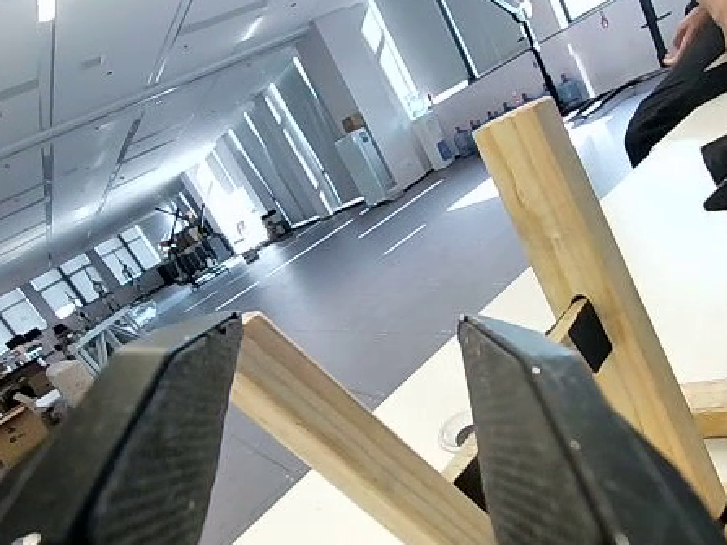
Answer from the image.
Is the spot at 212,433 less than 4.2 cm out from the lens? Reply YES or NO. NO
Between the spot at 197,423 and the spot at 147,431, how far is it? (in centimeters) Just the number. 1.6
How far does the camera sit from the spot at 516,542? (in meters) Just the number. 0.071
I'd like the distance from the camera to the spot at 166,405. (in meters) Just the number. 0.069
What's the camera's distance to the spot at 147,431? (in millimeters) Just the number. 63
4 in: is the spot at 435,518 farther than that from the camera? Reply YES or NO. YES
